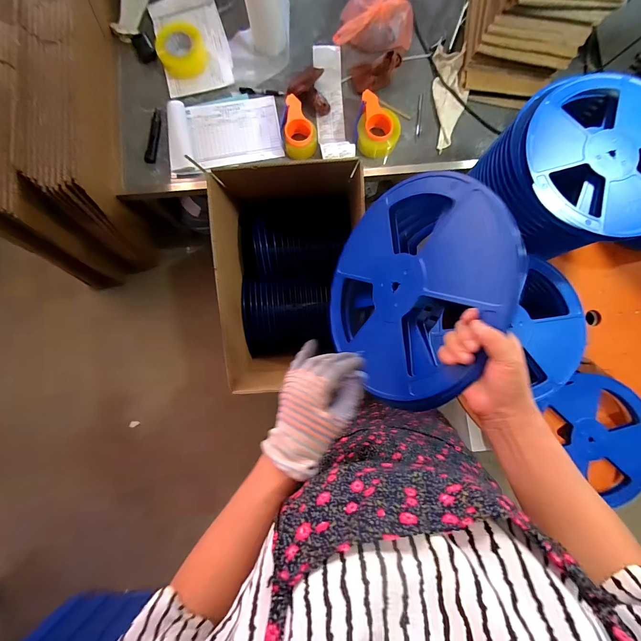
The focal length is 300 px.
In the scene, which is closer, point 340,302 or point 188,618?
point 188,618

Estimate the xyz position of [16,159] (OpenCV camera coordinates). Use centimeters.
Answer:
(-67.0, -35.4, 66.7)

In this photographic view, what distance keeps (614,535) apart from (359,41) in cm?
122.1

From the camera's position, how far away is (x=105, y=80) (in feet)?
2.842

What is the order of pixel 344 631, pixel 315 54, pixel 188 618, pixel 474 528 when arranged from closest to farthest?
pixel 344 631 < pixel 474 528 < pixel 188 618 < pixel 315 54

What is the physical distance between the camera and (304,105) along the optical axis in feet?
2.953

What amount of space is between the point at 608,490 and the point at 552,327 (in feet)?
1.539

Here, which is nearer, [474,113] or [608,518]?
[608,518]

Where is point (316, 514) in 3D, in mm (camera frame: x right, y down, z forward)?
(-3, 164, 256)

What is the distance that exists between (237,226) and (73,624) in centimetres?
154.3

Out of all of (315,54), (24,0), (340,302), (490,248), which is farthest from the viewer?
(315,54)

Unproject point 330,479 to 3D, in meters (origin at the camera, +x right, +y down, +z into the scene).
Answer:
(0.009, 0.152, 0.289)

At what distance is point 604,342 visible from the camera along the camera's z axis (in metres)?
0.824

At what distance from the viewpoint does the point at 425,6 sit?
123.4 cm

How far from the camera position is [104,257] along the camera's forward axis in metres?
1.100

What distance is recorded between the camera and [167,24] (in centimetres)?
91.4

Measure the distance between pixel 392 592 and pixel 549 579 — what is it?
3.92 inches

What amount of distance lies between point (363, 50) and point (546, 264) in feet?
2.726

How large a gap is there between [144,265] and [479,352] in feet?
4.305

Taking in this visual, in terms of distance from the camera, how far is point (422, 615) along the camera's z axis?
0.634 feet

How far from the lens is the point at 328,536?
23.5cm

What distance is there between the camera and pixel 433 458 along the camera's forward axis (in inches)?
17.00
